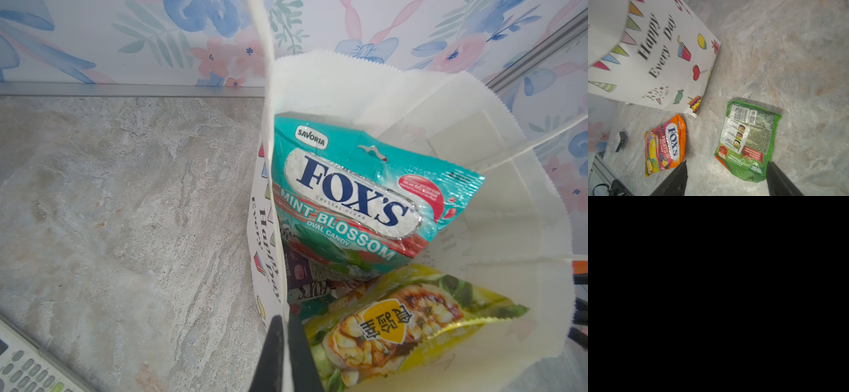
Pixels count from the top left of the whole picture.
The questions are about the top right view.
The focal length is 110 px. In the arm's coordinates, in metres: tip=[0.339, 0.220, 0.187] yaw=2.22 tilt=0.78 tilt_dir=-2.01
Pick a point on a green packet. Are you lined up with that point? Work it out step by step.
Green packet: at (748, 140)
Spot straight below the gripper: (757, 144)
Offset right in the picture ≈ -0.019 m
Offset up in the picture ≈ 0.005 m
Picture right, in the arm's axes = (cos(yaw), sin(yaw)) = (cos(2.22), sin(2.22)) = (-0.605, 0.797)
Picture up, in the arm's axes = (-sin(yaw), cos(yaw)) = (-0.797, -0.605)
Move = offset right × picture right + offset up × picture up = -0.019 × (-0.605, 0.797) + 0.005 × (-0.797, -0.605) = (0.008, -0.018) m
Target = tip + move = (0.339, 0.220) + (0.008, -0.018) = (0.347, 0.202) m
Distance to move = √(0.008² + (-0.018)²) = 0.01970 m
Lined up (within 0.02 m)? 0.01970 < 0.02, so yes
